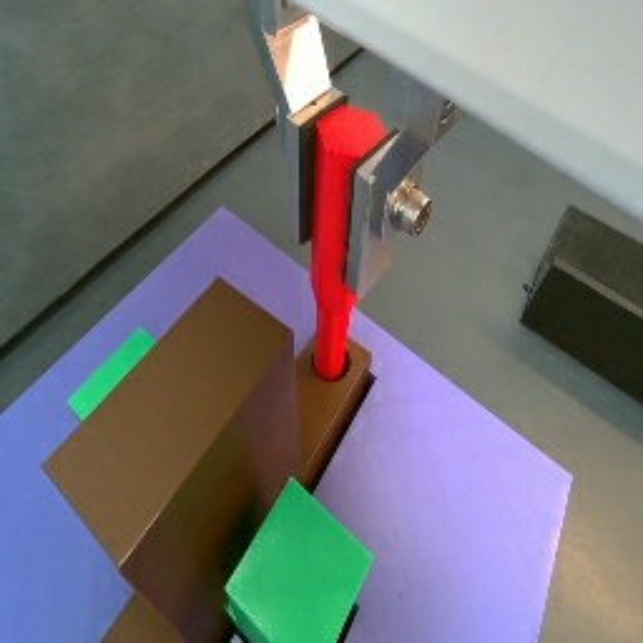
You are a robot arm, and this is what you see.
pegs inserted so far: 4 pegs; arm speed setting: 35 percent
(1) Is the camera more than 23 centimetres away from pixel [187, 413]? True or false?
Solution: False.
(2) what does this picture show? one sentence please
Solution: a gripper is holding a red peg whose tip is at a hole in a brown block, with green pieces and a bluish-purple board around it.
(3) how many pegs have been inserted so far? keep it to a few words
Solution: 4 pegs
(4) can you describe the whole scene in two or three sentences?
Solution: a metal gripper holds a red peg upright at a hole in a brown block. the brown structure has green pieces beside it and sits on a bluish-purple board. around it is a grey surface, with a dark block-like object off to the right.
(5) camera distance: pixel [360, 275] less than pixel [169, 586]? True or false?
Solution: False.
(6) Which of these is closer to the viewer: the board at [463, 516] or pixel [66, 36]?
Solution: The board at [463, 516].
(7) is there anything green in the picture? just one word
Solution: yes
